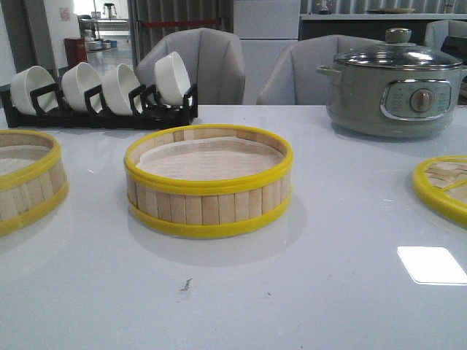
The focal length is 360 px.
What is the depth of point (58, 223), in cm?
44.0
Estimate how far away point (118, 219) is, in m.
0.444
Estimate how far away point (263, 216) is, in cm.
41.5
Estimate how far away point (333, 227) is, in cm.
42.8
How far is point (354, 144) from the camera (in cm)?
68.6
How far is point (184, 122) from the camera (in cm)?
74.7
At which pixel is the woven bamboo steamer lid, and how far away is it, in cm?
(430, 192), 46.0 cm
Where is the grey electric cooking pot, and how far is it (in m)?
(395, 103), 0.636 m
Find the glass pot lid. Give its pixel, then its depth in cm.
(398, 50), 69.8 cm
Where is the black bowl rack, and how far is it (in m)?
(47, 109), 0.854 m
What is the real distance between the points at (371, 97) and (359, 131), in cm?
7.0
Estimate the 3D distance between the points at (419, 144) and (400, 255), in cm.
38.5
